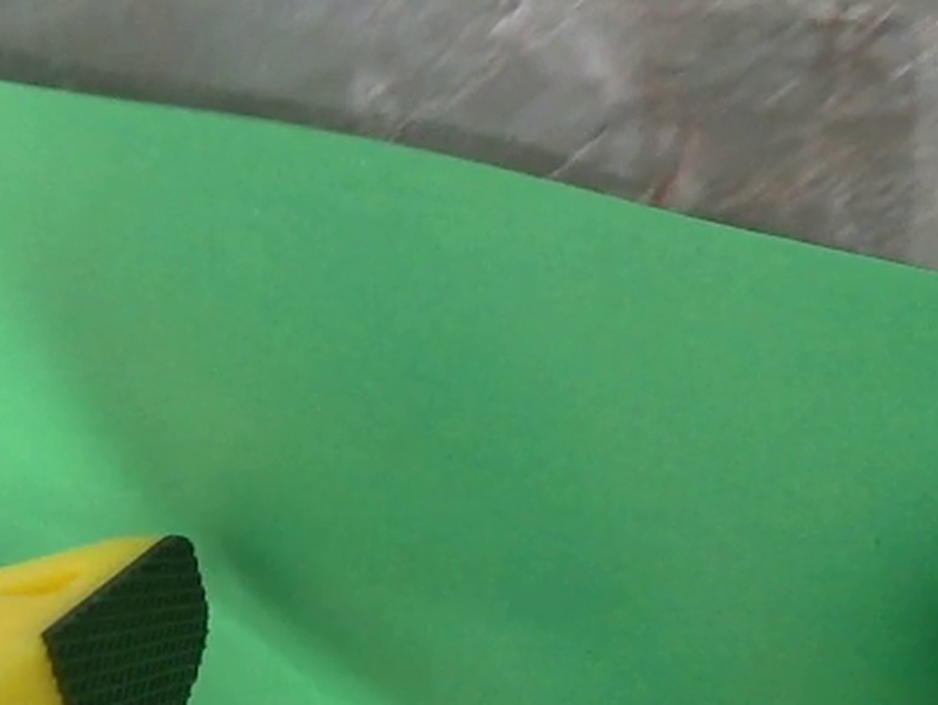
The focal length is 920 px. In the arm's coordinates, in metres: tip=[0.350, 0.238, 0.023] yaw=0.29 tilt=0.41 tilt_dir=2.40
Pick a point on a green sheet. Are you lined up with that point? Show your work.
Green sheet: at (583, 498)
Where the gripper would land: (603, 552)
Error right in the image ≈ -0.002 m
Error up in the image ≈ 0.006 m
Image right, in the arm's axes = (cos(yaw), sin(yaw)) = (cos(0.29), sin(0.29)) = (0.958, 0.286)
Image up, in the arm's axes = (-sin(yaw), cos(yaw)) = (-0.286, 0.958)
Move = error right × image right + error up × image up = -0.002 × (0.958, 0.286) + 0.006 × (-0.286, 0.958) = (-0.004, 0.005) m
Target = tip + move = (0.350, 0.238) + (-0.004, 0.005) = (0.346, 0.243) m
Length of the move = √((-0.004)² + 0.005²) = 0.006 m
Lined up (within 0.02 m)? 0.006 < 0.02, so yes
